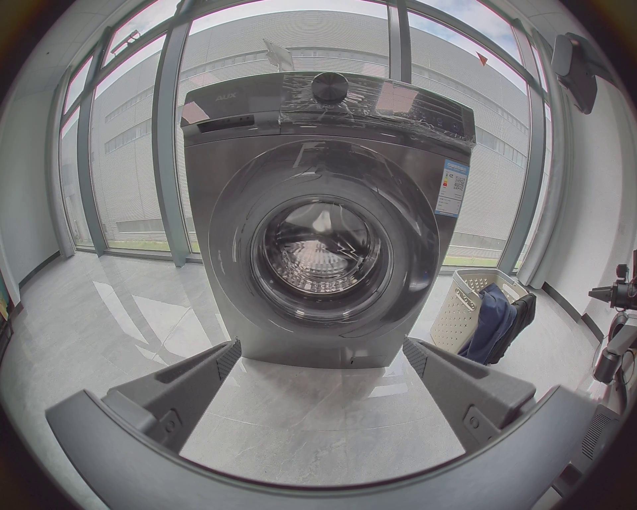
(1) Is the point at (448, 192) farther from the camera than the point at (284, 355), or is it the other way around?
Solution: the point at (284, 355)
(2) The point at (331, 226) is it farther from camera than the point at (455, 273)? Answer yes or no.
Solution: no
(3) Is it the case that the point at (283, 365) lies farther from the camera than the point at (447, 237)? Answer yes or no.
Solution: yes
